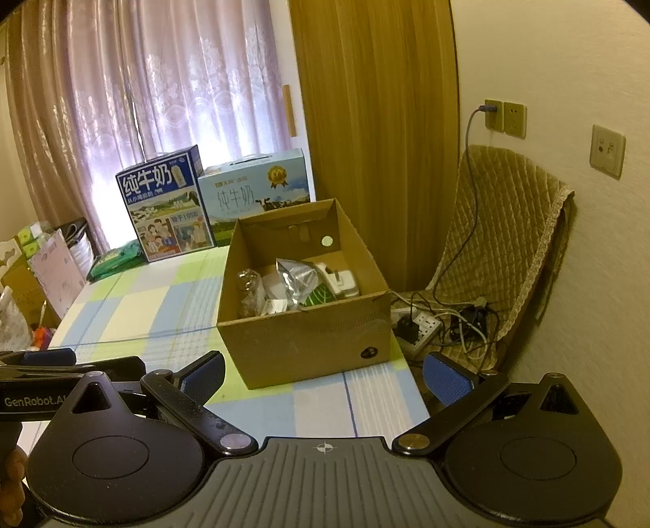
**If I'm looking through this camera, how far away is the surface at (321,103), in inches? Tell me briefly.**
The distance from the camera to the surface at (321,103) is 28.4in.

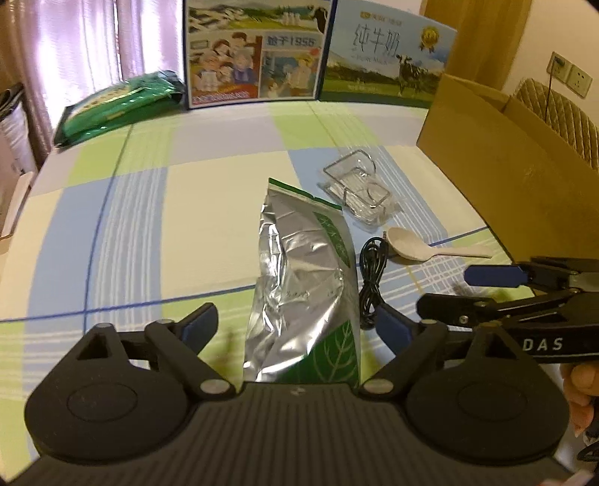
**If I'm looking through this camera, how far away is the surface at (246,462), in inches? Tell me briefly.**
The distance from the camera to the surface at (246,462) is 1.5in.

